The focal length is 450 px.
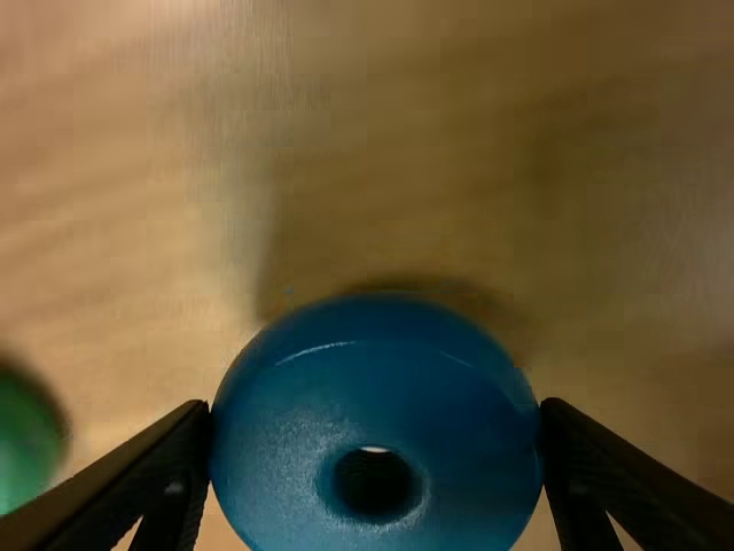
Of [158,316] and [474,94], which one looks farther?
[158,316]

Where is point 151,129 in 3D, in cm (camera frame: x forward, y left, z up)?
(9.3, 4.6, 3.0)

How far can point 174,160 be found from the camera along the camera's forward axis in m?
0.096

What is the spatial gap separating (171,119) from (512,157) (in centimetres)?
7.1

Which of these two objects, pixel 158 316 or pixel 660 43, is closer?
pixel 660 43

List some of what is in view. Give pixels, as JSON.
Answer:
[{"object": "dark blue ring", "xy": [311, 426]}]

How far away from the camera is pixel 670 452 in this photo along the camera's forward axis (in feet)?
0.410

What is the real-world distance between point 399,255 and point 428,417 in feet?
0.131

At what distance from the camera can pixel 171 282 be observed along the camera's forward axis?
0.356ft

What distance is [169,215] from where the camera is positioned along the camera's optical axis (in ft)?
0.332

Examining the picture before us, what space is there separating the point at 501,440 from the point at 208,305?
7.4 centimetres

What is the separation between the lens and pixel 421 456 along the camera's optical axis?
0.254ft

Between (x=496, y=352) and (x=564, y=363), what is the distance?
0.044 m

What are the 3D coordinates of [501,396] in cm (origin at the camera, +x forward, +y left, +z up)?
(7.5, -2.2, -2.1)

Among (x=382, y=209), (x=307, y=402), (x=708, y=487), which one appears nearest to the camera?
(x=307, y=402)

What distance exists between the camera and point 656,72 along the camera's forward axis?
85mm

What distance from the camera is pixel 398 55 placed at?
0.086m

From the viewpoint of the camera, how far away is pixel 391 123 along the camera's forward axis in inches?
3.59
